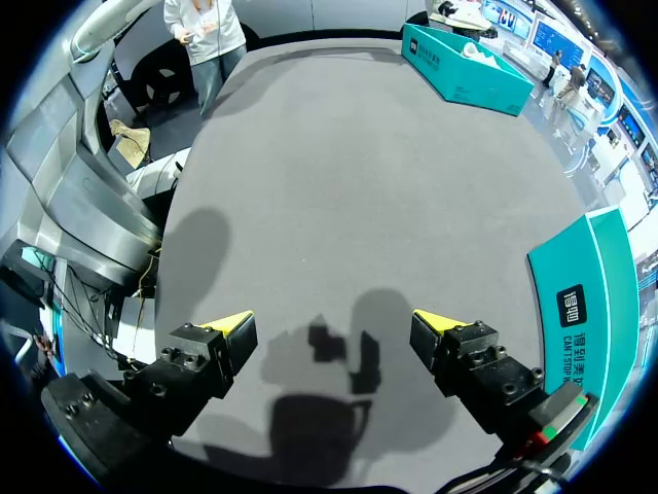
Checking pixel [214, 151] against pixel [309, 414], the farther from the camera turns out to be pixel [214, 151].
Pixel [214, 151] lies at a distance from pixel [316, 315] of about 0.369m.
Seen from the camera, pixel [293, 366] lies at a depth of 0.219m.
In camera coordinates, pixel [484, 368] has a depth of 0.050m.
From the lens, pixel [316, 315] is about 0.244m away.
Pixel [323, 176] and pixel [365, 261] sit about 0.147m from each other.
Straight-line distance, pixel [484, 368] to pixel [309, 414]: 0.231m.
